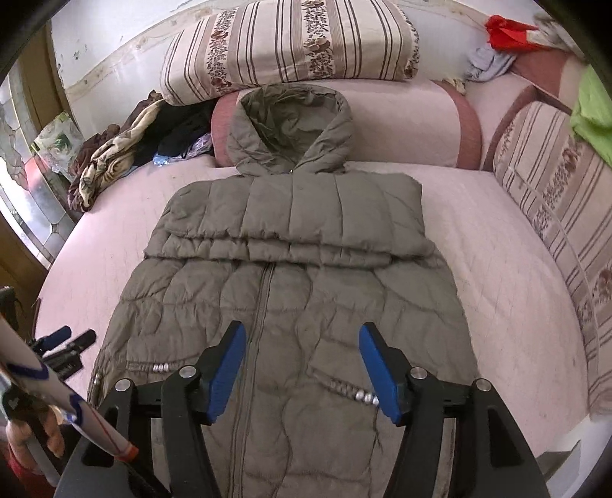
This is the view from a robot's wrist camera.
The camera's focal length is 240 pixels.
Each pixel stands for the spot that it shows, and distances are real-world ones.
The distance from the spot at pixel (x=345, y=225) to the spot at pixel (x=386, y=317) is 13.3 centimetres.
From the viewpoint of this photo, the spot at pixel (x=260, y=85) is 52.6 centimetres away.
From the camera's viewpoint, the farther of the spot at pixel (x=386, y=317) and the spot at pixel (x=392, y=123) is the spot at pixel (x=392, y=123).
